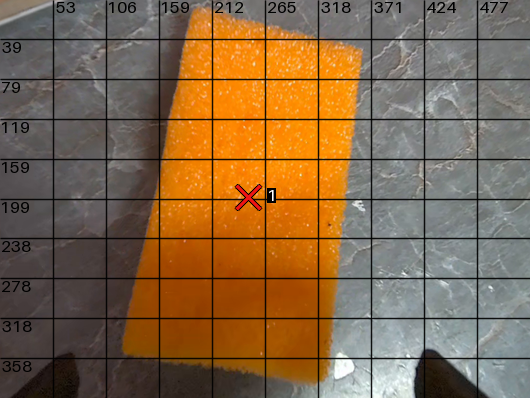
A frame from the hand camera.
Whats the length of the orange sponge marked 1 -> 11 centimeters
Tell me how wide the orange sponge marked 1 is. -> 7 centimeters
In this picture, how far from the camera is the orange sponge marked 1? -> 12 centimeters
